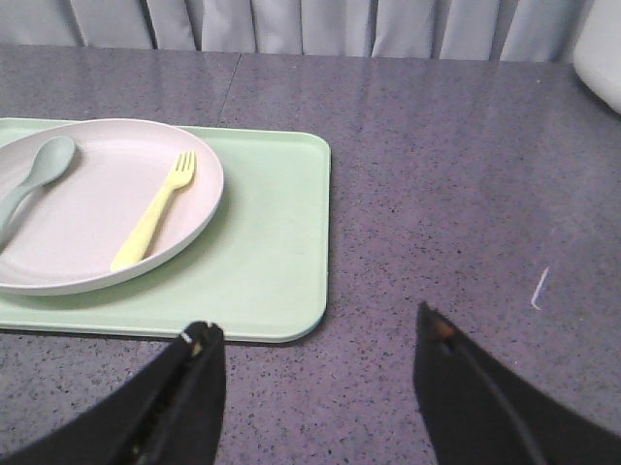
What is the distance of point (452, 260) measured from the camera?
38.2 centimetres

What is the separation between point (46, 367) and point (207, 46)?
20.81 inches

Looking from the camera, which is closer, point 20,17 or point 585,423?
point 585,423

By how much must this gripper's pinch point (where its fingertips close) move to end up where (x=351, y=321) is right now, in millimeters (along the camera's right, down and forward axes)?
(28, 38, 219)

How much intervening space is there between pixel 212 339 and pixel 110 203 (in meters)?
0.35

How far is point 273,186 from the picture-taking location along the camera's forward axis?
44.7cm

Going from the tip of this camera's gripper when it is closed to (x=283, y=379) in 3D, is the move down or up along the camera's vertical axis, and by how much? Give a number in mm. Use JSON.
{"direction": "down", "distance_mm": 67}

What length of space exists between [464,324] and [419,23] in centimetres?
47.1

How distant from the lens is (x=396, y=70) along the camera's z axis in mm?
653

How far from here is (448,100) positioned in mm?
590

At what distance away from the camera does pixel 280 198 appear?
434mm

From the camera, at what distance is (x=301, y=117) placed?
55.1 cm

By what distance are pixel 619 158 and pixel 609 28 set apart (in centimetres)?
15.3

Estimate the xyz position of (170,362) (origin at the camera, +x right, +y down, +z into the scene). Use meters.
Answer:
(-0.026, 0.027, 0.090)

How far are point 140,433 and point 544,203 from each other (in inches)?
17.48

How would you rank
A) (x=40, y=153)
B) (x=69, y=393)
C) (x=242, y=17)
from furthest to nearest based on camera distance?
(x=242, y=17) > (x=40, y=153) > (x=69, y=393)

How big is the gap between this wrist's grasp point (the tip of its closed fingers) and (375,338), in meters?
0.22

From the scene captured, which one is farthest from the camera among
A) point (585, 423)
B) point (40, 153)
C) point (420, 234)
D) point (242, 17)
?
point (242, 17)

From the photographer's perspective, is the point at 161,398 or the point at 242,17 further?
the point at 242,17

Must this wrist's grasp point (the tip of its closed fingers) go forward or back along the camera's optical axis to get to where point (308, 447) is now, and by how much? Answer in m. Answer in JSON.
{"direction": "forward", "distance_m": 0.154}

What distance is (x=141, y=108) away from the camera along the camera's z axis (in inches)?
21.95

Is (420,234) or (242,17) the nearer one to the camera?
(420,234)

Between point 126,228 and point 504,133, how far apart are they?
0.41m

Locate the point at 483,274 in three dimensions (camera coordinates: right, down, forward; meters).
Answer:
(0.136, 0.041, 0.371)

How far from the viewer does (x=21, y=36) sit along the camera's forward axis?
704mm

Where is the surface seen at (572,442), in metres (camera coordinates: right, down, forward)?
(0.035, 0.029, 0.064)

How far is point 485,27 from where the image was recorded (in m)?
0.66
